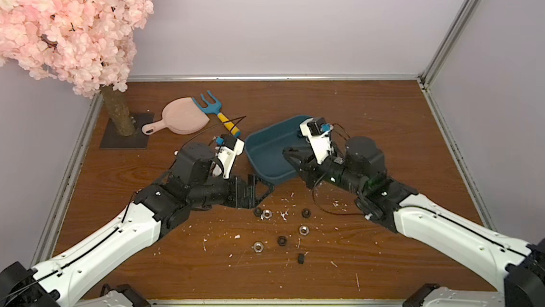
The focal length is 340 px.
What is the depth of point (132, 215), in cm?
54.5
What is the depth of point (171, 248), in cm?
86.5
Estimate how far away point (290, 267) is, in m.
0.833
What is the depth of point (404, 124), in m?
1.109
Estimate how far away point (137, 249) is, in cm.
54.1
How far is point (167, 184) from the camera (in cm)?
63.3
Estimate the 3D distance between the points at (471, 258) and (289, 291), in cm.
44.7
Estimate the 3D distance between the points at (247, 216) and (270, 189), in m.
0.223
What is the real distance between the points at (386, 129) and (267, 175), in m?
0.442
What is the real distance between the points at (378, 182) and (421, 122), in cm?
58.3
